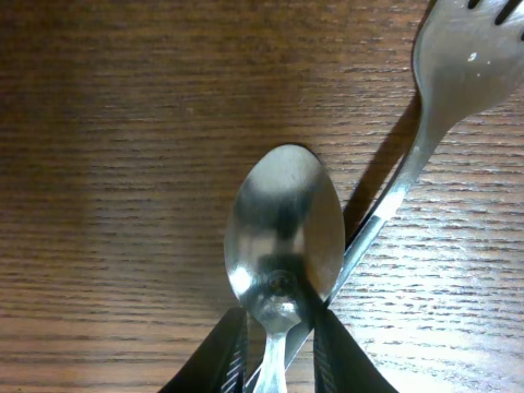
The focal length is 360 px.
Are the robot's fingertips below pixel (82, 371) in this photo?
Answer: No.
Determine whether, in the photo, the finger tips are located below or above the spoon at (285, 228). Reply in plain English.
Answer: In the photo, the finger tips are below the spoon at (285, 228).
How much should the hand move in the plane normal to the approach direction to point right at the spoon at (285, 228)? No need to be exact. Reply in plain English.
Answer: The offset is 0 centimeters to the right and 3 centimeters up.
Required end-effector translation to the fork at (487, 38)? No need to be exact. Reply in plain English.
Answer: 4 centimeters to the right, 7 centimeters up and 1 centimeter forward in the hand's frame.
